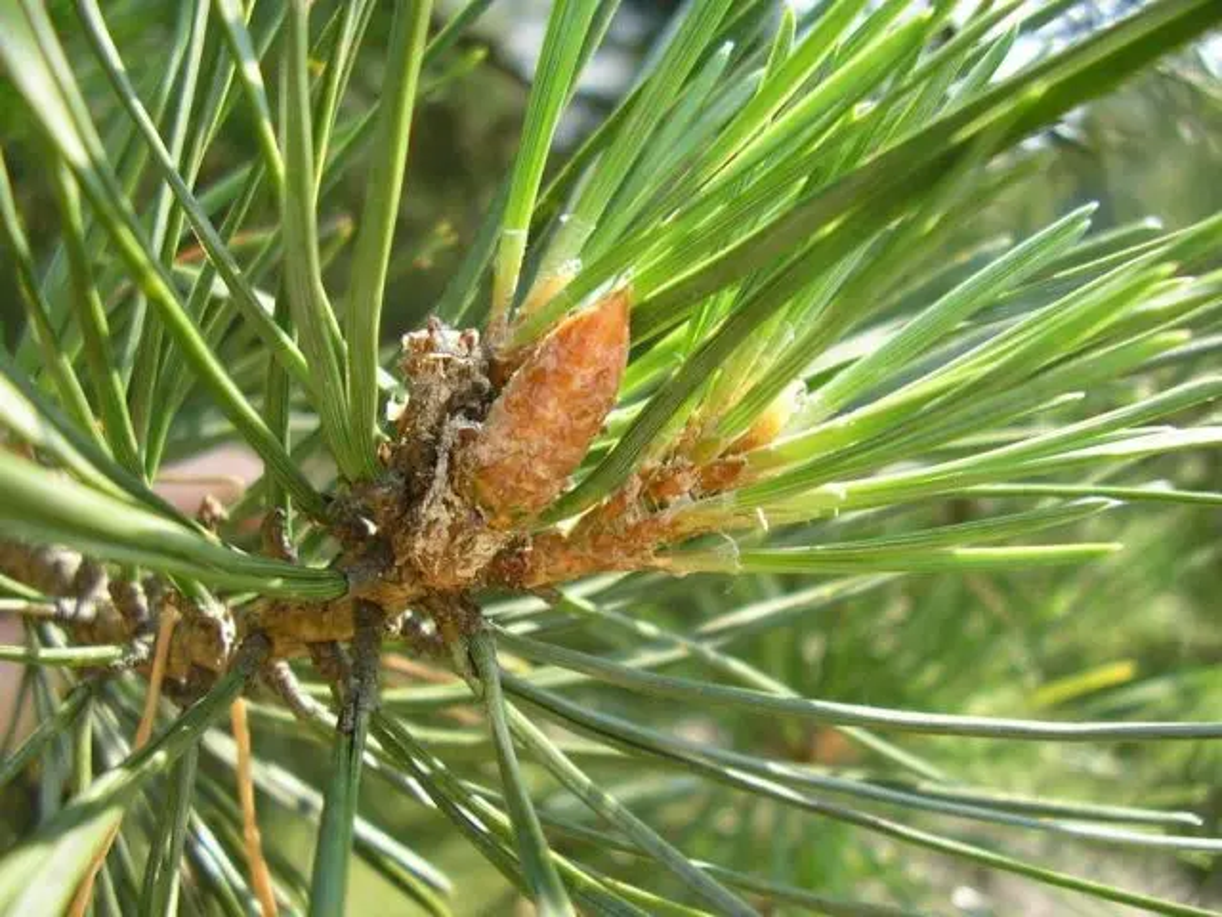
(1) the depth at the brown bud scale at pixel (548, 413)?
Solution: approximately 10.9 centimeters
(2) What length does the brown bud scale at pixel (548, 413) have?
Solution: approximately 1.4 centimeters
